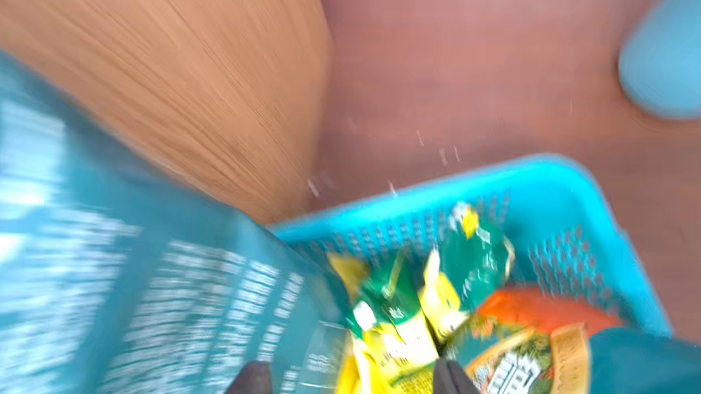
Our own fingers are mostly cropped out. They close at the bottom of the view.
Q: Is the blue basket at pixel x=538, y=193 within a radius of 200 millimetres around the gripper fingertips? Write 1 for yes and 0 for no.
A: 0
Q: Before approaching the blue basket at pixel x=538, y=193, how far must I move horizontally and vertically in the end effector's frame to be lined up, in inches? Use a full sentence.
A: The sideways and vertical offset from the gripper's axis to the blue basket at pixel x=538, y=193 is 5.8 inches right and 2.1 inches down.
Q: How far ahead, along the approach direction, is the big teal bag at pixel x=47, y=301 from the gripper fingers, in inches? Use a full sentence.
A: For the fingertips to be even with the big teal bag at pixel x=47, y=301, the arm must advance 1.4 inches.
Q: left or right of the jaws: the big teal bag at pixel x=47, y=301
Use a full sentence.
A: The lateral correction needed for the big teal bag at pixel x=47, y=301 is to the left.
